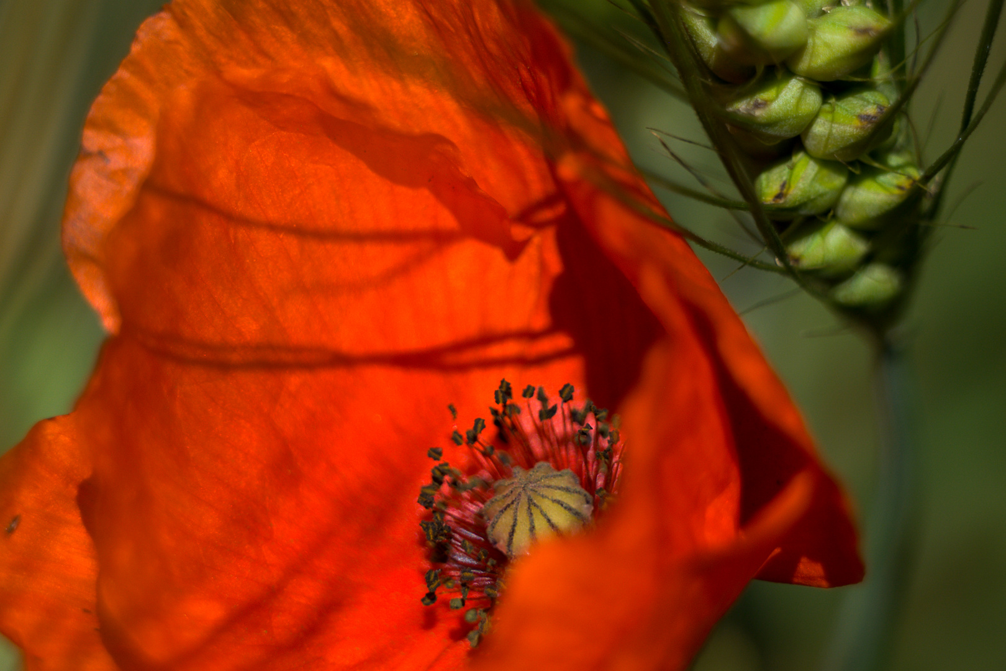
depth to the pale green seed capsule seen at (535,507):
4.5 inches
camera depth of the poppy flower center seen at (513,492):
4.6 inches
